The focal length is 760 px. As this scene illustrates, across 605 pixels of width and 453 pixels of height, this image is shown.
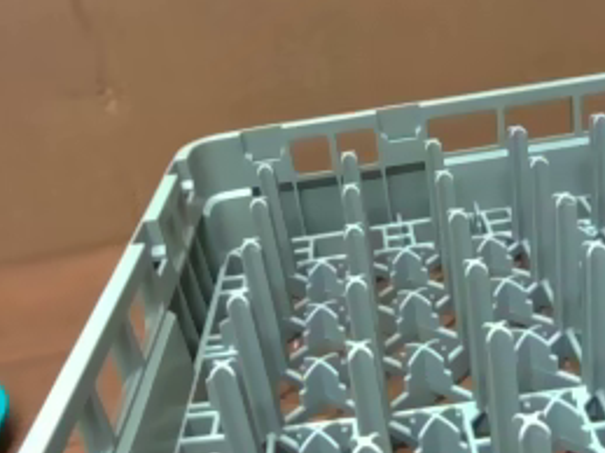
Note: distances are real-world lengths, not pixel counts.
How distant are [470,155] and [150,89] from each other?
0.817 ft

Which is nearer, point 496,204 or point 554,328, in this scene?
point 554,328

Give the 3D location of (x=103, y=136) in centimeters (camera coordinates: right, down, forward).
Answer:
(-15.5, -7.1, 60.7)

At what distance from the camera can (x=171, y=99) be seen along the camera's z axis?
593mm

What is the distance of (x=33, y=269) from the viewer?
2.079 feet

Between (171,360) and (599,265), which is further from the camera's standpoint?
(171,360)

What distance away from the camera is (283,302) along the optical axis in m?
0.486

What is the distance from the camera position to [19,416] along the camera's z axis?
0.445 metres

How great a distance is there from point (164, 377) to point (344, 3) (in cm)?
31.6

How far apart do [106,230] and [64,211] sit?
3.7 cm

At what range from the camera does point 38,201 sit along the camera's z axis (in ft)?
2.074

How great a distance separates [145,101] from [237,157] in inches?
4.39

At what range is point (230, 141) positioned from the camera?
0.524m

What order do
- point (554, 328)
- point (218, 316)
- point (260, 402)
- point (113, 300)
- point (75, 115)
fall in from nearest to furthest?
point (113, 300) → point (260, 402) → point (554, 328) → point (218, 316) → point (75, 115)

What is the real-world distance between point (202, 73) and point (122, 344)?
0.296 metres

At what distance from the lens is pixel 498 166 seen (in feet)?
1.689

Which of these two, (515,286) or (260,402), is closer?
(260,402)

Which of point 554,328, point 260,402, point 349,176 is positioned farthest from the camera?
point 349,176

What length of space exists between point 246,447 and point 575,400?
15.5 centimetres

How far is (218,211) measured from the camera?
52.7 centimetres

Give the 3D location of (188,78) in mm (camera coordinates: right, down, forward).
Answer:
(-86, -113, 586)

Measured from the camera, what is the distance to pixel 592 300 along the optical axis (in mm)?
340

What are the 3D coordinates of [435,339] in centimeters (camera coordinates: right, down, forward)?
(7.4, 6.3, 41.7)
